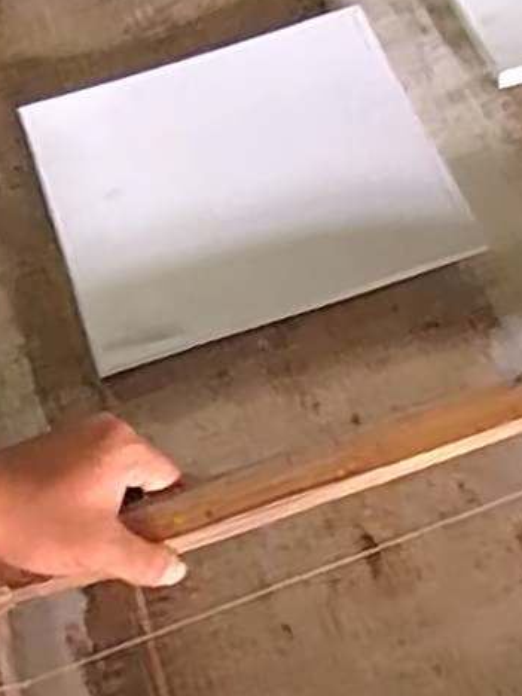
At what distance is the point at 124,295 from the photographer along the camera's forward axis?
669 mm

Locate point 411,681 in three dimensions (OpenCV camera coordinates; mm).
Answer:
(84, 186, 613)

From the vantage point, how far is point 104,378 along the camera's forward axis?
65.6 centimetres

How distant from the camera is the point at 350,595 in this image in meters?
0.62

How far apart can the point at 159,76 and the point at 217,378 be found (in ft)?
0.76

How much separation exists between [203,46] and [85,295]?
217mm

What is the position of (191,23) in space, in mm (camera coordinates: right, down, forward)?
(-54, -251, 747)

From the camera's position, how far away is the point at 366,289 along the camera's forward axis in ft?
2.21

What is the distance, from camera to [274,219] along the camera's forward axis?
0.69 meters

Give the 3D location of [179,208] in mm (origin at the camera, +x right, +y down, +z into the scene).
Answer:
(-57, -97, 688)

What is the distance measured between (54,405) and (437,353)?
0.824ft

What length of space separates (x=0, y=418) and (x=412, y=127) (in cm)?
34.1

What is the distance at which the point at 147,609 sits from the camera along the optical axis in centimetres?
61.7

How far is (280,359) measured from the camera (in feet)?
2.19

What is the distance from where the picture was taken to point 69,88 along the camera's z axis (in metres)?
0.72

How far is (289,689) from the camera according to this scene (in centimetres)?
61.2

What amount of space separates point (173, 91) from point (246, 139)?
0.227ft

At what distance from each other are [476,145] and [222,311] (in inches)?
8.82
